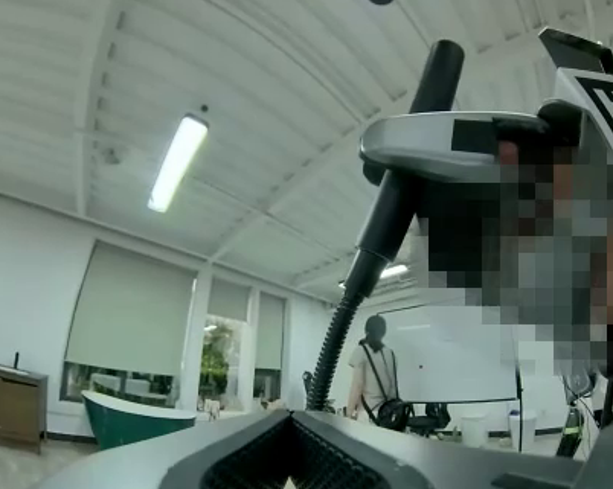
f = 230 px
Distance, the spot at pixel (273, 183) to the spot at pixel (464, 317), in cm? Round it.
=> 220
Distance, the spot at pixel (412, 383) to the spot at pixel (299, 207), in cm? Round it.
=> 218
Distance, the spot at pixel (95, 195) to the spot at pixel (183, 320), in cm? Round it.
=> 208
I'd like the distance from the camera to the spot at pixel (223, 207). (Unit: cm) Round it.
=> 269
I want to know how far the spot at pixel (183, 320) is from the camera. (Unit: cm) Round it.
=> 297
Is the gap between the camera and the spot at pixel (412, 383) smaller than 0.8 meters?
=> nope
